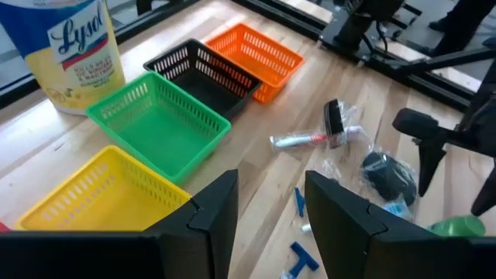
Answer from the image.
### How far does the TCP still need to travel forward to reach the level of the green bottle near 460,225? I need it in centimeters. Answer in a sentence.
Along the gripper's pointing direction, the green bottle near 460,225 lies ahead of the fingertips by 14.2 cm.

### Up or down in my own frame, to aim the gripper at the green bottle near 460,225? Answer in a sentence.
In gripper coordinates, the vertical direction toward the green bottle near 460,225 is down.

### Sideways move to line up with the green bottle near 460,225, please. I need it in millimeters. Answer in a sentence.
The sideways correction needed to align the end effector with the green bottle near 460,225 is 234 mm to the right.

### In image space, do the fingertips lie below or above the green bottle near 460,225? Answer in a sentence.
In the photo, the fingertips are above the green bottle near 460,225.

